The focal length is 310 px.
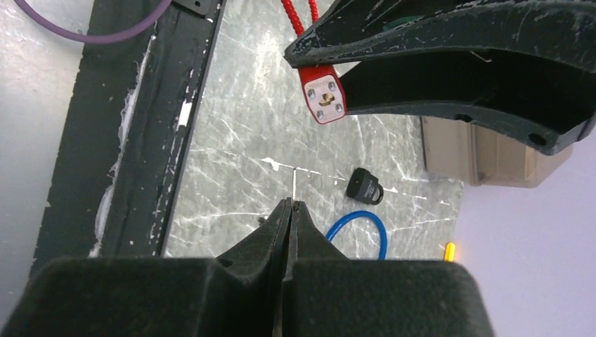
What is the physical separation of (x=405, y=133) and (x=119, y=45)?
51.2 cm

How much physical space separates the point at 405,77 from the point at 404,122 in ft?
1.599

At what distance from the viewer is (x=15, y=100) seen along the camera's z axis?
0.282 meters

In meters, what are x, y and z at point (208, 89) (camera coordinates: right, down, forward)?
(-0.121, -0.098, 0.386)

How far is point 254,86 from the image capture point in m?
0.422

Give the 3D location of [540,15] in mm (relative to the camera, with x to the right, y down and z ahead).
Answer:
(71, -46, 91)

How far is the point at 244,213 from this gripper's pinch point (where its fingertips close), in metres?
0.304

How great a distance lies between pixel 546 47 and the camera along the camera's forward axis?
0.096 m

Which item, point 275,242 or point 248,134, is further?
point 248,134

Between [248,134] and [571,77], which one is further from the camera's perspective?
[248,134]

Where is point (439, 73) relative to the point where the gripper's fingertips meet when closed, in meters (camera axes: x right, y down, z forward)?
(0.074, -0.066, 0.002)

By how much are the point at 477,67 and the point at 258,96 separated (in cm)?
32.3

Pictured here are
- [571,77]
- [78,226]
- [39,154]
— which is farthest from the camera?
[78,226]

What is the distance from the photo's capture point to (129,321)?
0.029 meters

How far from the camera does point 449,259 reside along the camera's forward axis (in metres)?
0.783

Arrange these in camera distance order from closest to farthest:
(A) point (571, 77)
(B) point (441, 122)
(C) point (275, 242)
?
(C) point (275, 242)
(A) point (571, 77)
(B) point (441, 122)

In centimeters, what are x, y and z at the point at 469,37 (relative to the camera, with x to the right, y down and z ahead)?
(6.0, -4.6, 10.8)

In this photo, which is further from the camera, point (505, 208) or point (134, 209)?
point (505, 208)

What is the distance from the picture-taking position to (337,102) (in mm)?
158

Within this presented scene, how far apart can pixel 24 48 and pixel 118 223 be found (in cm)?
19.2

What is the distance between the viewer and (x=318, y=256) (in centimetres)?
7.9

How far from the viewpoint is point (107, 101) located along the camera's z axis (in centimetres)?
32.2

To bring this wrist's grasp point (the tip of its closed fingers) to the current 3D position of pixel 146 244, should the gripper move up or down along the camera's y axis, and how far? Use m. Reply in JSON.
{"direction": "down", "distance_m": 0.075}

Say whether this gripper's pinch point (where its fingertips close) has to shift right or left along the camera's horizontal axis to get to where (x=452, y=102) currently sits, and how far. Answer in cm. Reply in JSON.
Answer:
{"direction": "right", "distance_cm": 7.6}

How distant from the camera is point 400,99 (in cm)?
15.6

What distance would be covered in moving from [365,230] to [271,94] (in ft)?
1.060

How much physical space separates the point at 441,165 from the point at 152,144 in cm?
54.5
